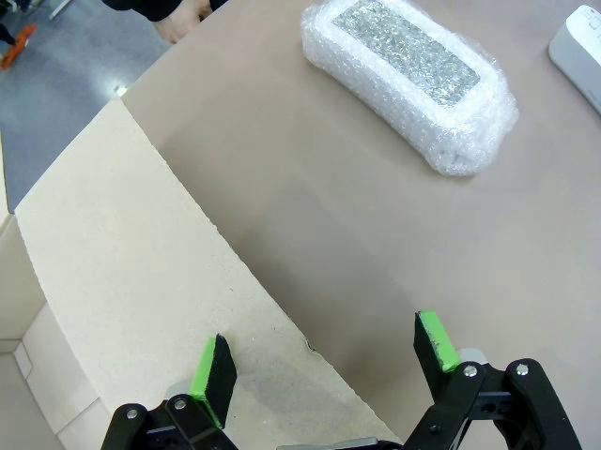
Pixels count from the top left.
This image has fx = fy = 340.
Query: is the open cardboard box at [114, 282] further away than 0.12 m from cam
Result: Yep.
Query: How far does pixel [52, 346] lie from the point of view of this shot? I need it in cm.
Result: 29.0 cm.
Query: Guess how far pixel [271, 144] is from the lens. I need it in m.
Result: 0.267 m.
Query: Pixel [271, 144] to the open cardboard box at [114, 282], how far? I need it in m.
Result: 0.162 m.
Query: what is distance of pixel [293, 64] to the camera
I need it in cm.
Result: 27.3 cm.
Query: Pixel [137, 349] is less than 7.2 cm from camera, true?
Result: Nope.
